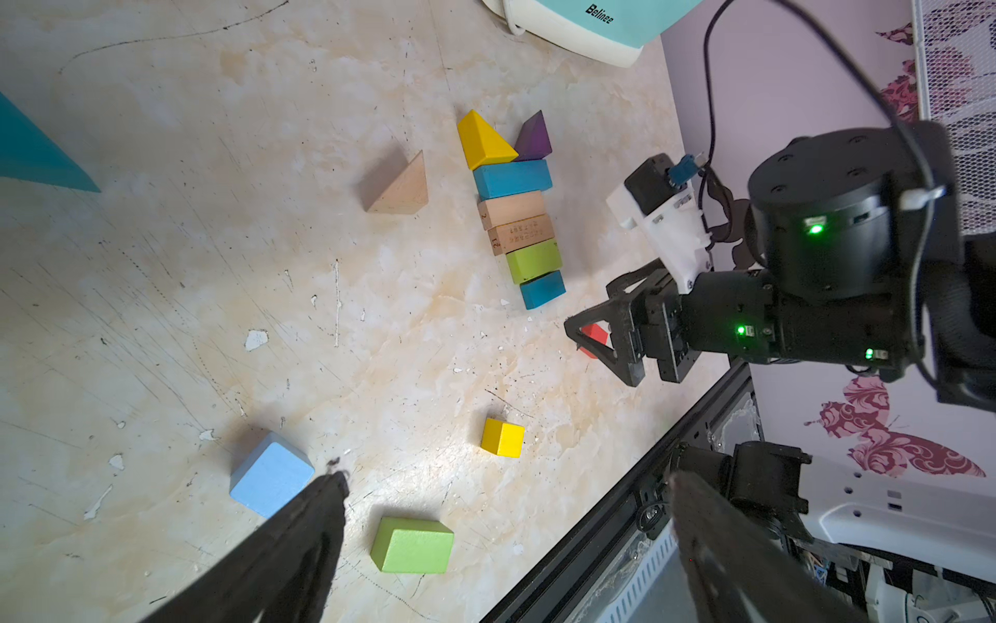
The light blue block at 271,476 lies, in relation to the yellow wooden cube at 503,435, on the left side of it in the image.
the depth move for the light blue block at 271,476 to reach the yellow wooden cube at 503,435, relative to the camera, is farther
